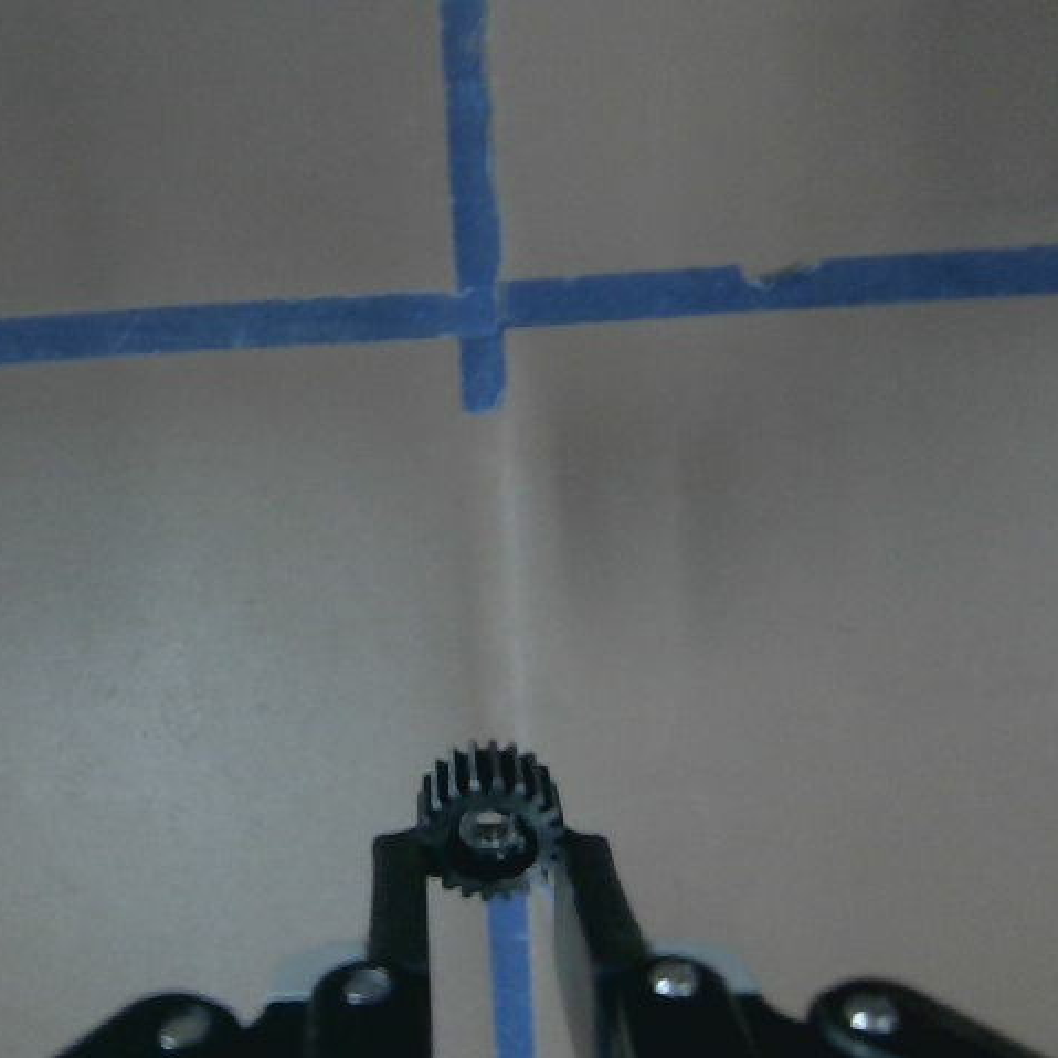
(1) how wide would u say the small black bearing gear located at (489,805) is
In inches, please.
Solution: Around 0.9 inches
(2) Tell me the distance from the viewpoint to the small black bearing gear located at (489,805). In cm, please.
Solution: Around 16.3 centimetres
